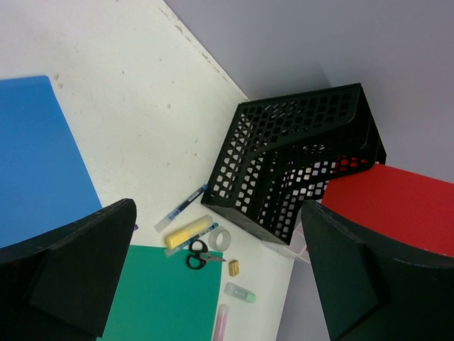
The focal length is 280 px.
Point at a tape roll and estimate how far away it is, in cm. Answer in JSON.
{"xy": [220, 246], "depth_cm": 59.7}
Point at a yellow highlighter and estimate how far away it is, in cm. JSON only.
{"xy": [186, 232], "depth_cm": 52.6}
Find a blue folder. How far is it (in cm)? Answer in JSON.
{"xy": [47, 192], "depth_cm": 35.4}
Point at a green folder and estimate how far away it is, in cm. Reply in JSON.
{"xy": [164, 301], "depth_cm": 50.1}
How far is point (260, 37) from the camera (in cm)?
50.2
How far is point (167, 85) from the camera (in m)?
0.50
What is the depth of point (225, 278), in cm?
63.4
